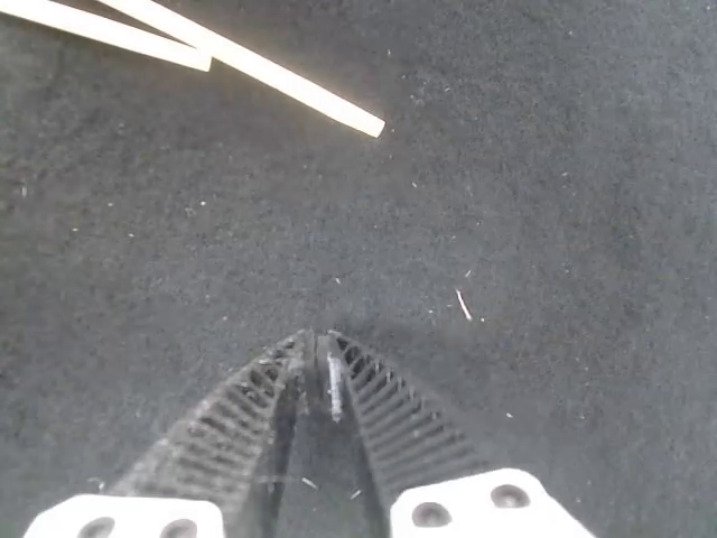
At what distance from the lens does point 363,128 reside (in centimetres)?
14.1

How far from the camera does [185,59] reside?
13.5 centimetres

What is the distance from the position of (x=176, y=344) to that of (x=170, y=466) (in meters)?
0.050

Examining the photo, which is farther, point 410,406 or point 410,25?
point 410,25

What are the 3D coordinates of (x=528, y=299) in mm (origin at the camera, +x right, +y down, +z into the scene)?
(50, 11, 145)

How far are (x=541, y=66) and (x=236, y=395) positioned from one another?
12.6 centimetres

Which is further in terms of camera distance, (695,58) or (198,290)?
(695,58)

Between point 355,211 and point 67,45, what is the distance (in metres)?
0.085

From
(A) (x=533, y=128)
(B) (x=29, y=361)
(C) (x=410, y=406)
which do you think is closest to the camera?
(C) (x=410, y=406)

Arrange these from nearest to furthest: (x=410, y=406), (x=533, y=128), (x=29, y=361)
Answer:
(x=410, y=406) < (x=29, y=361) < (x=533, y=128)

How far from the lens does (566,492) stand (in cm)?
14.3

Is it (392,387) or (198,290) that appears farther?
(198,290)

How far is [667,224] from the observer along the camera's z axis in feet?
0.507

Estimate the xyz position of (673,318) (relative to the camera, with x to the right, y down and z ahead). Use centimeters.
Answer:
(9.6, 1.7, 15.2)

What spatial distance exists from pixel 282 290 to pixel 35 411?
0.066 m

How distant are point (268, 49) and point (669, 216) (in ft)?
0.419

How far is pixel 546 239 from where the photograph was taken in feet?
0.485

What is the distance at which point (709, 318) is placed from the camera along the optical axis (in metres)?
0.154

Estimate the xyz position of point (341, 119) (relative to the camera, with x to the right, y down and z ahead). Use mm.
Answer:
(-3, -39, 141)

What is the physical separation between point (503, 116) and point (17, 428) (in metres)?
0.152

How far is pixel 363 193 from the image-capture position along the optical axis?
5.52 inches

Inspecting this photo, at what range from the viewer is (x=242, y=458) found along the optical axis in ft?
0.281

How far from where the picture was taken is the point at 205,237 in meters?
0.133
